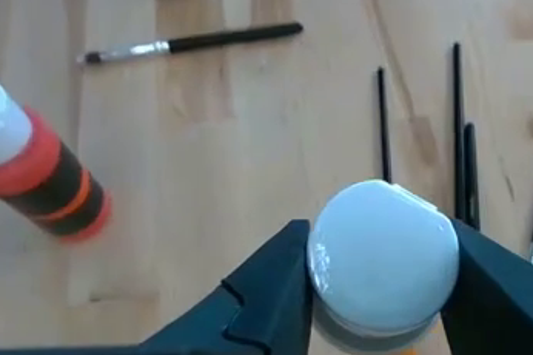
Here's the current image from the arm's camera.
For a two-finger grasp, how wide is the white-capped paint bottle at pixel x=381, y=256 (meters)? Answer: Approximately 0.026 meters.
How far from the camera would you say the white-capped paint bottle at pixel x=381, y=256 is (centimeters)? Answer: Approximately 8.5 centimeters.
